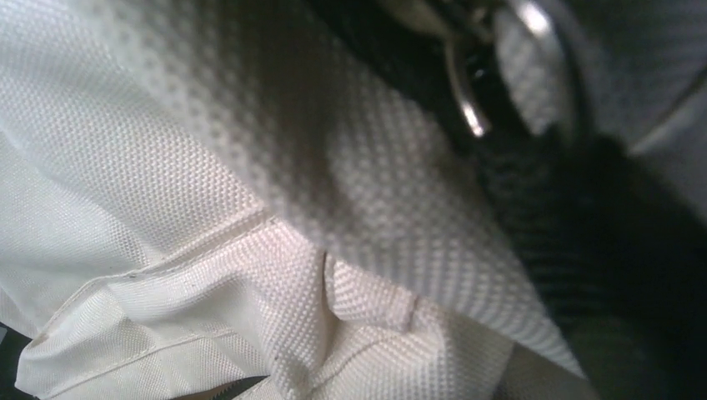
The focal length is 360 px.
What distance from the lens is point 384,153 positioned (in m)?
0.063

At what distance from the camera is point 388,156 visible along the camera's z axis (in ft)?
0.208
